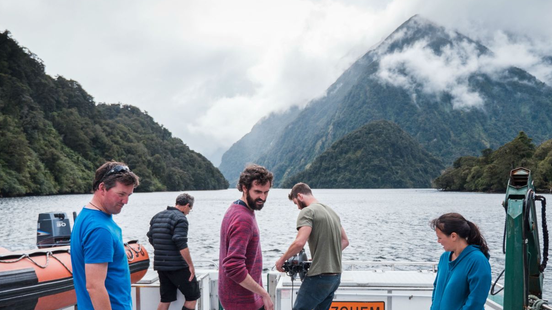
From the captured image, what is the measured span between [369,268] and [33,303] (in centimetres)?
1148

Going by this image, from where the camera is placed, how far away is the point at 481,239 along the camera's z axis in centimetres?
243

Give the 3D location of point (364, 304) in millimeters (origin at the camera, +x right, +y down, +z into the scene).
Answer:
(900, 1530, 4357)

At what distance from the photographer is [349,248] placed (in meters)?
19.8

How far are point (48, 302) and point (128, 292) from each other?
1566 mm

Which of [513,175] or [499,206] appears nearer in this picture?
[513,175]

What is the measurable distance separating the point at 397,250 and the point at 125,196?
18.8 metres

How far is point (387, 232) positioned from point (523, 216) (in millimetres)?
24750

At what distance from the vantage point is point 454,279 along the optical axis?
2364mm

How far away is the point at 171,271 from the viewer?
4.42 m

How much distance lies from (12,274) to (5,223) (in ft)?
97.1

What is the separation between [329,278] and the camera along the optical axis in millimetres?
3236

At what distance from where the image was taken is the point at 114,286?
2.11 m

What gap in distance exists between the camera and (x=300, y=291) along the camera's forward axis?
3.28 metres

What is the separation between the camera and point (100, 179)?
2.12 meters

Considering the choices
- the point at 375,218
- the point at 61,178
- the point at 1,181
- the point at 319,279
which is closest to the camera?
the point at 319,279

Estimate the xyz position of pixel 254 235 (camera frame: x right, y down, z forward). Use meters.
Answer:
(-0.13, 0.48, 2.55)

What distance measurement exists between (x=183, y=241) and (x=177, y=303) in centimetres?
96

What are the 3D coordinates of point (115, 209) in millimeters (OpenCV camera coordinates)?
(-794, 269, 2108)

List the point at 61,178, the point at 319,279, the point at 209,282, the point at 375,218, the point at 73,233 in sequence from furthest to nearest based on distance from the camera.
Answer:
the point at 61,178
the point at 375,218
the point at 209,282
the point at 319,279
the point at 73,233

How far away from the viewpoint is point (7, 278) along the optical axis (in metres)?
3.04

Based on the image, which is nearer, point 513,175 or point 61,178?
point 513,175

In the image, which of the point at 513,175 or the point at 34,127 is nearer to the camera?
the point at 513,175
